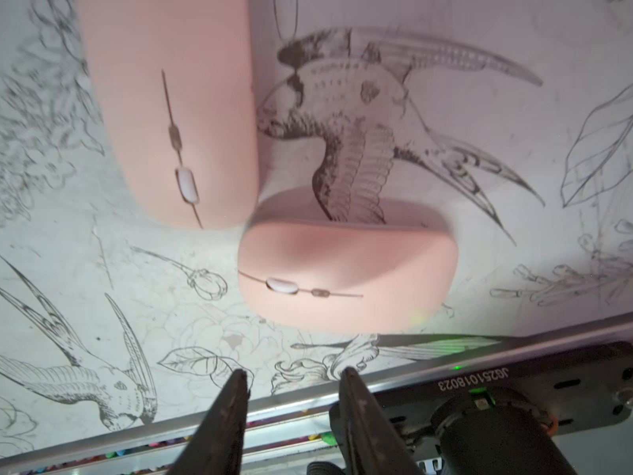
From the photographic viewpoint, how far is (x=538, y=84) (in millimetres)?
120

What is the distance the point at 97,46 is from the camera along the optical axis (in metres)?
0.082

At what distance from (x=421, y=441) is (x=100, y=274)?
0.237 m

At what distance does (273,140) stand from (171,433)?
0.225m

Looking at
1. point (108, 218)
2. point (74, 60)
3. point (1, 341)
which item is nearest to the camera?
point (74, 60)

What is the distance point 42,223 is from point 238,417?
0.140 metres

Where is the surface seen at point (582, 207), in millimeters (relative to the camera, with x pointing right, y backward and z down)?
(133, -147, -14)

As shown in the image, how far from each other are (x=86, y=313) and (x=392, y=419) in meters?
0.209

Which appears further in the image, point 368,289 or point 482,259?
point 482,259

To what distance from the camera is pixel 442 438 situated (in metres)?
0.188

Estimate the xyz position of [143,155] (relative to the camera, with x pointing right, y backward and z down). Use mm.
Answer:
(-68, -97, -30)

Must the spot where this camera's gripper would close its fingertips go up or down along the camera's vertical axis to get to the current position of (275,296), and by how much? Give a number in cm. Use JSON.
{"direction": "up", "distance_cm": 2.2}

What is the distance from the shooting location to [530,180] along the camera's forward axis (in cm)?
13.8

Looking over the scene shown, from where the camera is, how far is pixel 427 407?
0.188m

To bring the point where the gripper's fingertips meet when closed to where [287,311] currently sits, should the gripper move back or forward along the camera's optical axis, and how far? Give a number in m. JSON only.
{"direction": "forward", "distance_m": 0.041}

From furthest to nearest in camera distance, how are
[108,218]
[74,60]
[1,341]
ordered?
[1,341] > [108,218] > [74,60]

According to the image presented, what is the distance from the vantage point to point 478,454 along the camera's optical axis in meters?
0.166

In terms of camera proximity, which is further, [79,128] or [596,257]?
[596,257]

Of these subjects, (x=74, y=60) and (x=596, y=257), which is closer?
(x=74, y=60)

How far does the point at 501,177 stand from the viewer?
136 mm

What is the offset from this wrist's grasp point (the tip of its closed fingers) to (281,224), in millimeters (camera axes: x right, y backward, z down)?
(-8, -22, -55)

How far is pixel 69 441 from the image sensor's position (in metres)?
0.202

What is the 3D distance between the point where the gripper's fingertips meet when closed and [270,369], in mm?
96

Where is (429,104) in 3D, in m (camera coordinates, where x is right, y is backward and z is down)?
(0.048, -0.119, -0.054)

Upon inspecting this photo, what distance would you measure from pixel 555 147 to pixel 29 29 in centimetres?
22.8

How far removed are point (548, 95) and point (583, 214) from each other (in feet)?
0.211

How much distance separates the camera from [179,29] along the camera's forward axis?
3.25 inches
